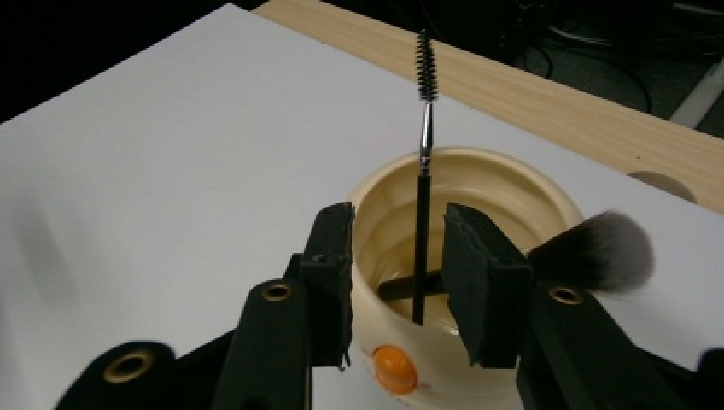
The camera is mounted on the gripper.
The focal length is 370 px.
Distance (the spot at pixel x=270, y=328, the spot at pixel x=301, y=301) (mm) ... 8
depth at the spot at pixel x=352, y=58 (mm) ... 394
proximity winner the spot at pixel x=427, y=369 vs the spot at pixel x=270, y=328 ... spot at pixel x=270, y=328
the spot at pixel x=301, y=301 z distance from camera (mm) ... 66
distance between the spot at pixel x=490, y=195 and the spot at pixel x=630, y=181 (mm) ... 149
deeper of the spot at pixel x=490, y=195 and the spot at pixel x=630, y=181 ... spot at pixel x=630, y=181
